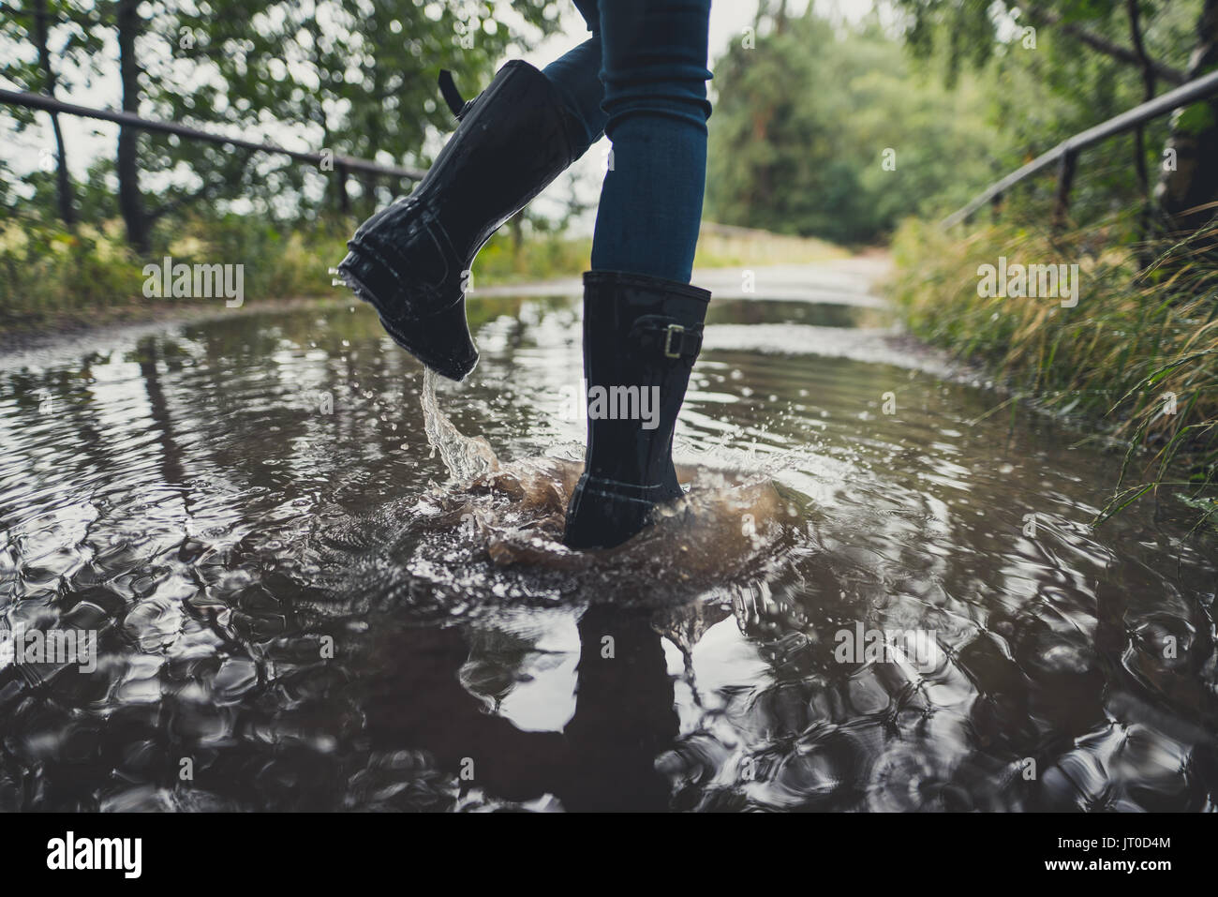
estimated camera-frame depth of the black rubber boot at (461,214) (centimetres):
97.1
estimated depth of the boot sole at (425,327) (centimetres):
99.2
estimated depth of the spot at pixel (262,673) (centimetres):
72.6
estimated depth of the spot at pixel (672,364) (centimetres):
89.1
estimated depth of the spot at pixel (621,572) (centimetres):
86.9
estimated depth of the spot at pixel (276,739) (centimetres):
67.1
